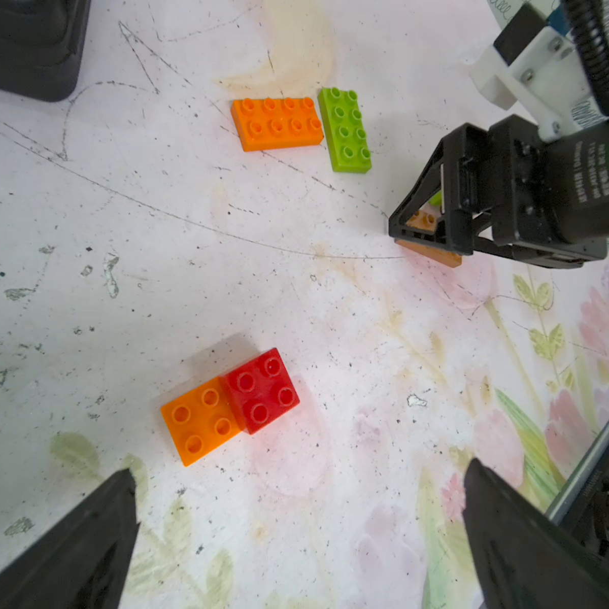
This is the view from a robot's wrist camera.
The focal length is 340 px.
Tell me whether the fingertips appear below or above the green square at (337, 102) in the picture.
below

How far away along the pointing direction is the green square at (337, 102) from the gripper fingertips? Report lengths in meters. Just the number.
0.247

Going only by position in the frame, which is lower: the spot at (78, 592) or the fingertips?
the spot at (78, 592)

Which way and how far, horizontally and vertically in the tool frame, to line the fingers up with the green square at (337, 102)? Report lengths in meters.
right by 0.029, up by 0.094

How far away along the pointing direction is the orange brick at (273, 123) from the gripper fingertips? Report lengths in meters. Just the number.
0.200

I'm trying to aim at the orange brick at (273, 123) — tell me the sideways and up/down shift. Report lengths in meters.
left by 0.020, up by 0.081

